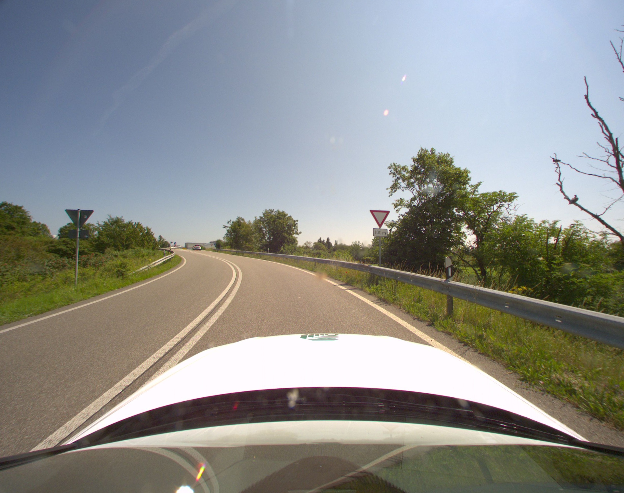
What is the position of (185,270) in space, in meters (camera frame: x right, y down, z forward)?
(-9.00, 1.70, 16.05)

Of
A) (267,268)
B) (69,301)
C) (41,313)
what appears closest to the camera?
(41,313)

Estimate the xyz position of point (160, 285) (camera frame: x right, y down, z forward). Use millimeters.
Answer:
(-6603, 1694, 9877)

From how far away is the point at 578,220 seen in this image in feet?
20.6

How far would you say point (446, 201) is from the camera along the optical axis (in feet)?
34.2

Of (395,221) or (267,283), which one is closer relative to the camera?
(267,283)

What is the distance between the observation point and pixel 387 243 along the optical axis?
12987mm

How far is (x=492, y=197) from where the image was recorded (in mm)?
8441

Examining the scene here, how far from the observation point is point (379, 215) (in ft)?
30.8

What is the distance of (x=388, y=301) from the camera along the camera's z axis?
6360 millimetres

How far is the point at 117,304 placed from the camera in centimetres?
676

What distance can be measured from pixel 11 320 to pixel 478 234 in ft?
44.2

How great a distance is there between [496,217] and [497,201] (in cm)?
79

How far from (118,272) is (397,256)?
12776 mm

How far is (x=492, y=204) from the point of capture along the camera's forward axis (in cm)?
842

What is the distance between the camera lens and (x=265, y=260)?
26.1 metres

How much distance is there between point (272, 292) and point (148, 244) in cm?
3393

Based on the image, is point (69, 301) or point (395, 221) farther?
point (395, 221)

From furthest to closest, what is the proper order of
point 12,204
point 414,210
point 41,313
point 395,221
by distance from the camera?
point 12,204 → point 395,221 → point 414,210 → point 41,313

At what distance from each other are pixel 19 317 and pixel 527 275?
1277cm

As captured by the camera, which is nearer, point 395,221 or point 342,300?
point 342,300

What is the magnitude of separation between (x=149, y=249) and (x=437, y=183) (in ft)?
116

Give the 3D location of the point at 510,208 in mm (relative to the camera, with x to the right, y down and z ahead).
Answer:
(7183, -1333, 8653)
